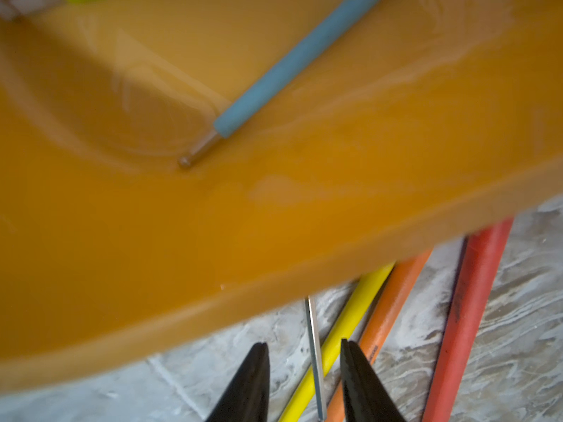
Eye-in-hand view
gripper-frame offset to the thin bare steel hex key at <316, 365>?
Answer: 0.2 in to the right; 1.2 in down; 0.6 in forward
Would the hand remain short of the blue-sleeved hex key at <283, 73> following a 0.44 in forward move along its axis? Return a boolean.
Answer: True
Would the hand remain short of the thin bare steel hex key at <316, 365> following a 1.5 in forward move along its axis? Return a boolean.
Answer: False
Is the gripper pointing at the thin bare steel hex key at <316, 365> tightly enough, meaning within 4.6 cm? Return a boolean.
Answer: True
